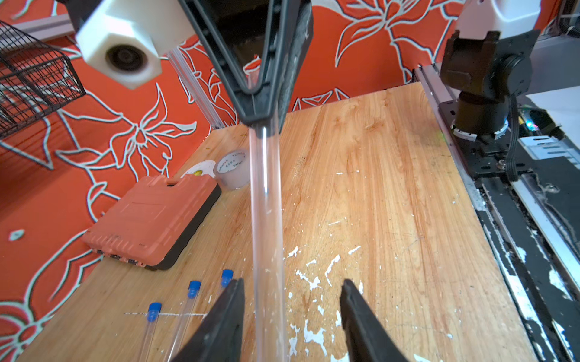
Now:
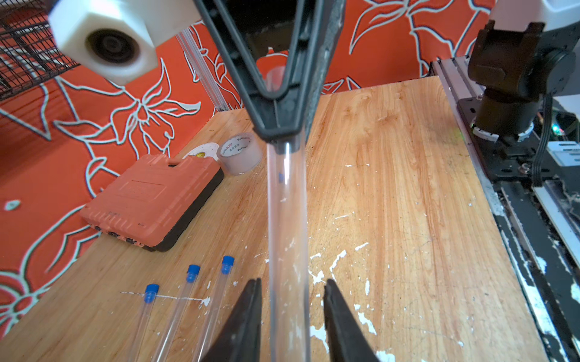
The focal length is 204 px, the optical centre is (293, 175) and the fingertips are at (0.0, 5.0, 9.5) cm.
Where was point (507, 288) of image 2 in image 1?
[490, 279]
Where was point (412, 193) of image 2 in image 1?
[400, 195]
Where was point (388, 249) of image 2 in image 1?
[379, 250]
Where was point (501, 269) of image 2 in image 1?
[485, 261]
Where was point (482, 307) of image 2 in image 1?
[468, 299]
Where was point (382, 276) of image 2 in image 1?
[374, 277]
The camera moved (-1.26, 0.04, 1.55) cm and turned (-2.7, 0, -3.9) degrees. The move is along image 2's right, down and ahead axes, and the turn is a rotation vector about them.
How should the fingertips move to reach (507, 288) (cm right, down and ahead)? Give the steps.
Same point in image 1: (490, 279)
Lens distortion: small
With the camera's turn undone = (490, 279) rotated by (2.7, 0, 3.9) degrees = (478, 280)
Shift in x = 478 − 507 = -29 px
Pixels from centre = 478 − 293 = 185 px
Depth = (focal length × move right − pixels from centre × move ahead) / shift = (204 × (-1.26) − 185 × 1.55) / (-29) = (-257.04 − 286.75) / (-29) = -543.79 / (-29) = 18.8 cm
Right of the camera ≈ 19.8 cm
Down from the camera ≈ 9.9 cm
From the fingertips = (right, down, depth) − fingertips = (19.8, 9.9, 18.8) − (0.0, 5.0, 9.5) = (19.8, 4.9, 9.3) cm
Between the fingers? no
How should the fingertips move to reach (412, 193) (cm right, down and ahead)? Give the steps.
Same point in image 1: (400, 195)
Lens distortion: small
With the camera's turn undone = (400, 195) rotated by (2.7, 0, 3.9) degrees = (398, 193)
Shift in x = 398 − 412 = -14 px
Pixels from centre = 398 − 293 = 105 px
Depth = (focal length × move right − pixels from centre × move ahead) / shift = (204 × (-1.26) − 105 × 1.55) / (-14) = (-257.04 − 162.75) / (-14) = -419.79 / (-14) = 30.0 cm
Right of the camera = (x − centre x) × depth / focal length = (412 − 293) × 30.0 / 204 = 17.5 cm
Down from the camera = (y − centre y) × depth / focal length = (193 − 175) × 30.0 / 204 = 2.6 cm
From the fingertips = (right, down, depth) − fingertips = (17.5, 2.6, 30.0) − (0.0, 5.0, 9.5) = (17.5, -2.4, 20.5) cm
Between the fingers? no
